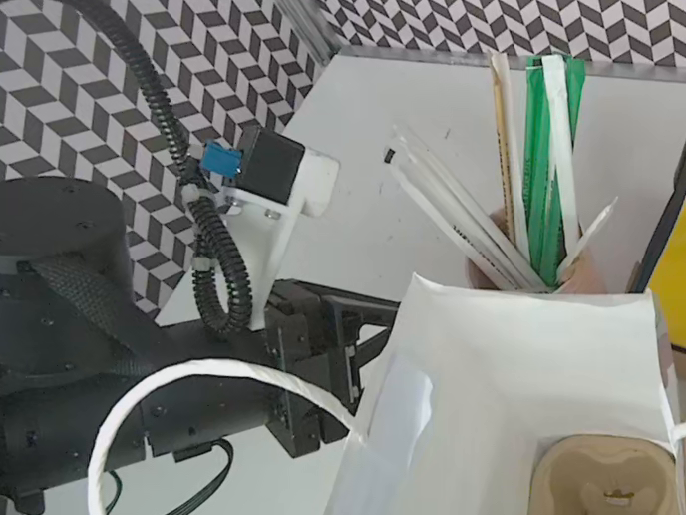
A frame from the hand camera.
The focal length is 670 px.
viewer distance to pixel (x=170, y=341): 32 cm
farther-by pixel (x=379, y=42) vs pixel (x=345, y=475): 57 cm
depth order pixel (x=656, y=371) vs pixel (x=49, y=25) - farther: Pixel (x=49, y=25)
pixel (x=461, y=65) z distance from camera: 78 cm
pixel (x=168, y=82) depth value: 85 cm
